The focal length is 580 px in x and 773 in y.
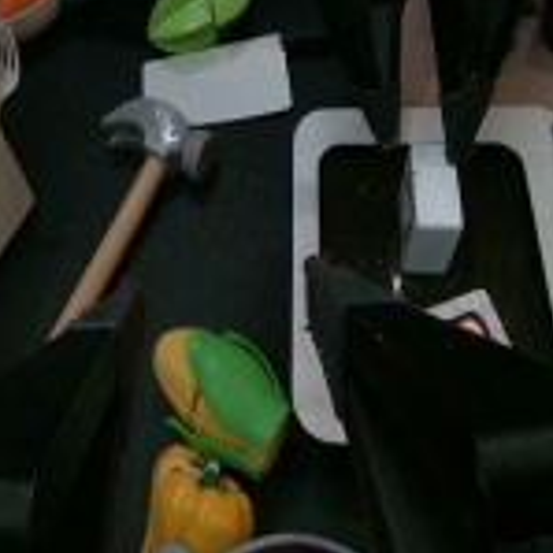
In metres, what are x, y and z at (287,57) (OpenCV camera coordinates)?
(0.007, -0.111, 0.389)

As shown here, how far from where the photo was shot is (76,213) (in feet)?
1.154

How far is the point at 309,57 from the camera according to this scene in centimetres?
38.9

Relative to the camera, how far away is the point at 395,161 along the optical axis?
34.0 centimetres

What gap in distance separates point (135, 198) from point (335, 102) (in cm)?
13.7

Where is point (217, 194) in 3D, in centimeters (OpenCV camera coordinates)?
(-3.6, -3.8, 35.3)

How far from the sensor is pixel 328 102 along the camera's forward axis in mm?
376

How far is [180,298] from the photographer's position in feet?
1.081

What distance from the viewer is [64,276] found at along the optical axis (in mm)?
337

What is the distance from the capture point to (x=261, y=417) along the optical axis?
276 mm

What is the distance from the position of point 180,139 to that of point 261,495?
16.0cm

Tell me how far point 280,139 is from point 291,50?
2.21 inches

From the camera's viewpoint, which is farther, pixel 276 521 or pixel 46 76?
pixel 46 76

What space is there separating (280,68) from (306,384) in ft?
0.565

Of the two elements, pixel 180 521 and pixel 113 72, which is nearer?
pixel 180 521

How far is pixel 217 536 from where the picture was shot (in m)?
0.252

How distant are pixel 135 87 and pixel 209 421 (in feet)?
0.637

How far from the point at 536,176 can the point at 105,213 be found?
24.8 centimetres

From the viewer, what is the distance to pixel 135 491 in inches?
11.54

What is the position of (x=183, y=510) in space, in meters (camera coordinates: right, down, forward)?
(-0.040, 0.075, 0.253)

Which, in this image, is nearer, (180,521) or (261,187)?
(180,521)
